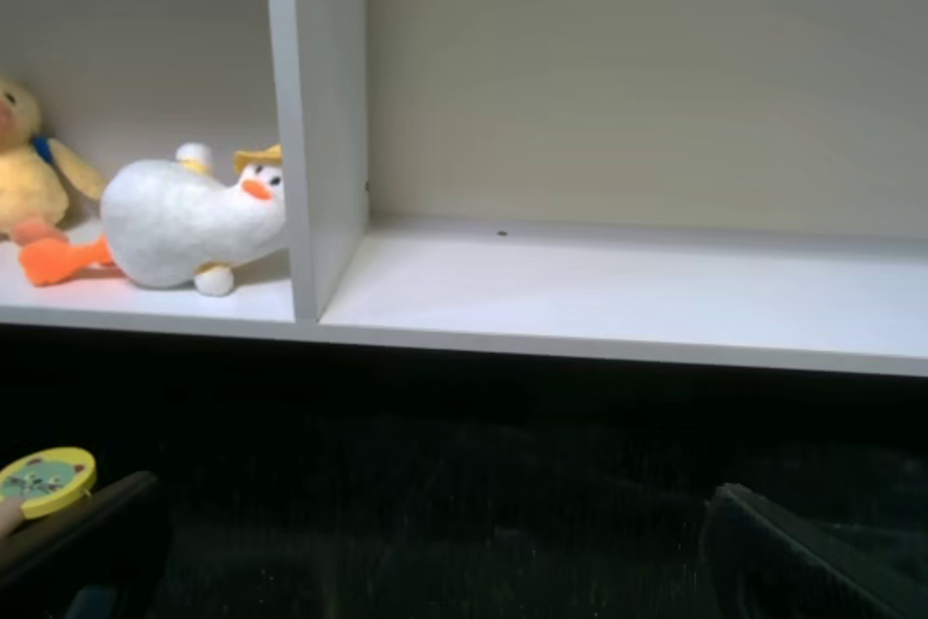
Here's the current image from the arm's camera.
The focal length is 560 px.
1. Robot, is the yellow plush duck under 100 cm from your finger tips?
yep
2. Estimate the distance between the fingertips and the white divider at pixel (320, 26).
~25.9 cm
